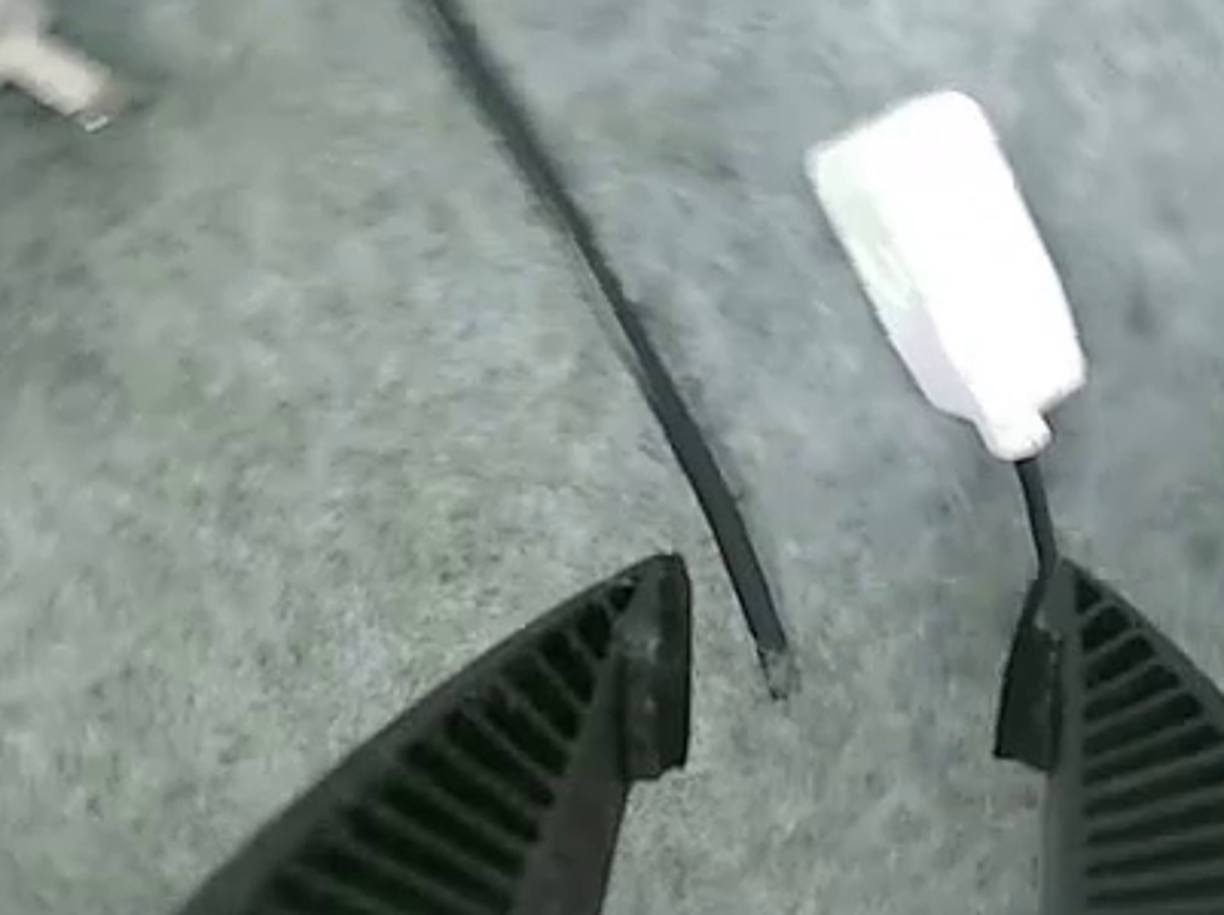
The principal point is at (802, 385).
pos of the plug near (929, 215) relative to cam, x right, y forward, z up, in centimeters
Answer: (1.9, 20.4, 2.5)
